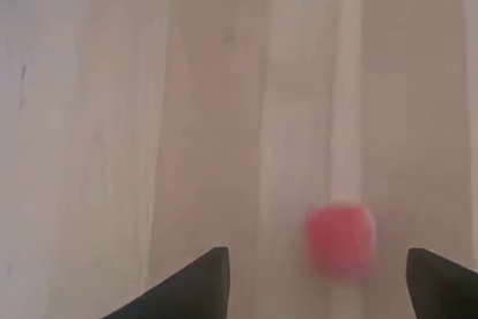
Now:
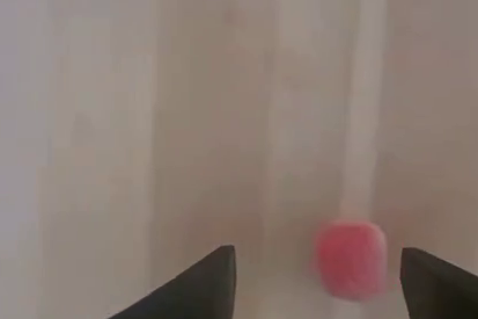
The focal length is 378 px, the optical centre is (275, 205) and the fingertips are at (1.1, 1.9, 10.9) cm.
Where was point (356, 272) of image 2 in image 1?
[348, 250]
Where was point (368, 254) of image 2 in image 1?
[359, 233]
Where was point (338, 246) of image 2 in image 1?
[329, 228]
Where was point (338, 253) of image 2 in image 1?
[329, 234]
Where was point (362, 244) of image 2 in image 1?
[353, 224]
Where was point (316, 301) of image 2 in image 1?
[311, 289]
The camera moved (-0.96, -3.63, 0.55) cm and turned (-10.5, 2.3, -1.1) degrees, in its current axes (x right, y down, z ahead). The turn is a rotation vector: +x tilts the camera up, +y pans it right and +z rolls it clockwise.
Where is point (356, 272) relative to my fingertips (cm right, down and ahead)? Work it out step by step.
Match in image 1: (348, 250)
Lens distortion: small
With the camera's turn undone = (348, 250) rotated by (10.5, -2.3, 1.1) degrees = (332, 182)
Disparity in y = 182 - 272 = -90 px
Pixels from centre = 182 - 205 = -23 px
Depth = (focal length * move down - pixels from centre * move ahead) / disparity = (378 * (-3.63) - (-23) * 0.55) / (-90) = (-1372.14 - (-12.65)) / (-90) = -1359.49 / (-90) = 15.1 cm
Right of the camera = (x - centre x) * depth / focal length = (356 - 275) * 15.1 / 378 = 3.2 cm
Down from the camera = (y - centre y) * depth / focal length = (272 - 205) * 15.1 / 378 = 2.7 cm
Offset = (right, down, depth) - fingertips = (3.2, 2.7, 15.1) - (1.1, 1.9, 10.9) = (2.1, 0.8, 4.2) cm
If I closed now, would that point be between the fingertips? no
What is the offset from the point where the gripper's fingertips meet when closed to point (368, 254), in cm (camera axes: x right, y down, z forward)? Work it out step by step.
Match in image 1: (359, 233)
Lens distortion: small
With the camera's turn undone = (359, 233) rotated by (10.5, -2.3, 1.1) degrees = (344, 165)
Disparity in y = 165 - 254 = -89 px
Pixels from centre = 165 - 205 = -40 px
Depth = (focal length * move down - pixels from centre * move ahead) / disparity = (378 * (-3.63) - (-40) * 0.55) / (-89) = (-1372.14 - (-22)) / (-89) = -1350.14 / (-89) = 15.2 cm
Right of the camera = (x - centre x) * depth / focal length = (368 - 275) * 15.2 / 378 = 3.7 cm
Down from the camera = (y - centre y) * depth / focal length = (254 - 205) * 15.2 / 378 = 2.0 cm
Offset = (right, down, depth) - fingertips = (3.7, 2.0, 15.2) - (1.1, 1.9, 10.9) = (2.6, 0.1, 4.3) cm
If I closed now, would that point be between the fingertips? no
